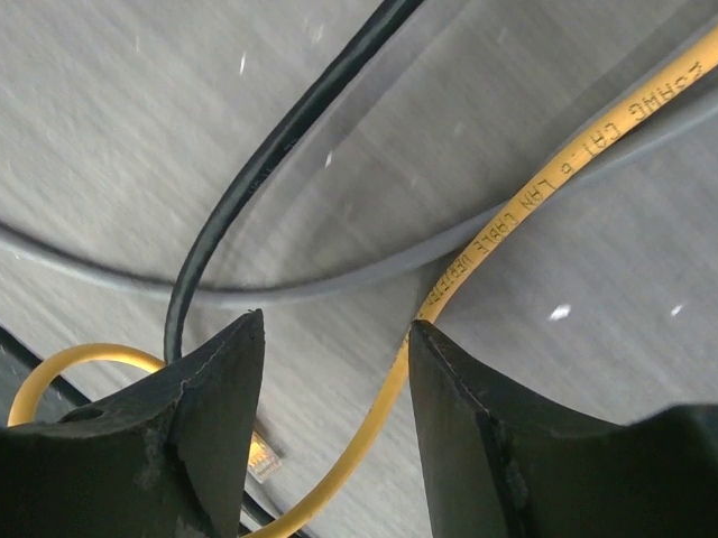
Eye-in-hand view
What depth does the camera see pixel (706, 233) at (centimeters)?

12.4 centimeters

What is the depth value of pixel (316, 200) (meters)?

0.145 meters

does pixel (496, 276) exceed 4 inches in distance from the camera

yes

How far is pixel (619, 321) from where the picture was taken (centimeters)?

14.0 centimeters

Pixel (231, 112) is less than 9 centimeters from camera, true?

no

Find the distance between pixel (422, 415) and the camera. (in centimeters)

11.8 centimeters

